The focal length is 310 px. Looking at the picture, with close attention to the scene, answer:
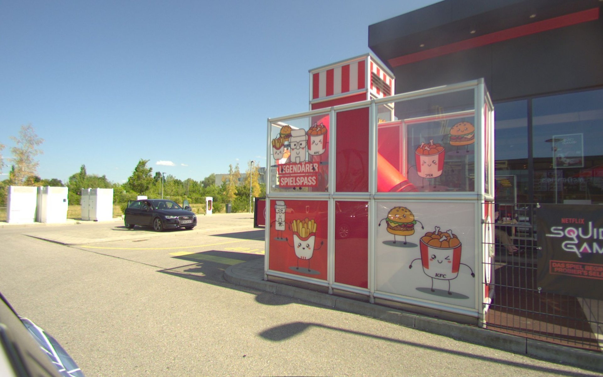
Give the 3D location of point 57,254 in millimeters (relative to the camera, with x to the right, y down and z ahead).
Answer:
(-6259, 1691, 8178)

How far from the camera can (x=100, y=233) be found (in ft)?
43.5

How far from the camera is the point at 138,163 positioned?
116ft

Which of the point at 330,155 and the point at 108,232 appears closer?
the point at 330,155

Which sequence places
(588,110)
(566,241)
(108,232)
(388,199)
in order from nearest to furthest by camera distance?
(566,241)
(388,199)
(588,110)
(108,232)

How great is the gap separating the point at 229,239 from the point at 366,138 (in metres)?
8.04

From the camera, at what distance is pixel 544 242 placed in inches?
115

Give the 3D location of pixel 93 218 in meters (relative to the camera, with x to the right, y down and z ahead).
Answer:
(-14.33, 2.09, 22.05)

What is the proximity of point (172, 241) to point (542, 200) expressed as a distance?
33.0 ft

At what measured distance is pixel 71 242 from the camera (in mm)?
9770

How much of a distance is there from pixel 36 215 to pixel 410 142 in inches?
979

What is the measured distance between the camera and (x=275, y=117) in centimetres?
495

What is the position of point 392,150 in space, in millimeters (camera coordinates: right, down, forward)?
(1206, -445, 3939)

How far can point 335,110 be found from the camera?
14.3ft

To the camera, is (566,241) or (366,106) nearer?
(566,241)

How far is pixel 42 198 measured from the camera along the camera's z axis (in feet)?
66.5

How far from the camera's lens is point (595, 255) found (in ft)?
23.4

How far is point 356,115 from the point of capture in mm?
4173

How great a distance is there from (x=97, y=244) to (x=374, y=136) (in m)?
9.64

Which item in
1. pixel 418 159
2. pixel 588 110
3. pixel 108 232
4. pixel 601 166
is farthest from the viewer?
pixel 108 232

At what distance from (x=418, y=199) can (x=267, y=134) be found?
8.19 feet

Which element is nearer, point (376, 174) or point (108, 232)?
point (376, 174)

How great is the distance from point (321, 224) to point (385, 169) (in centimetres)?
113
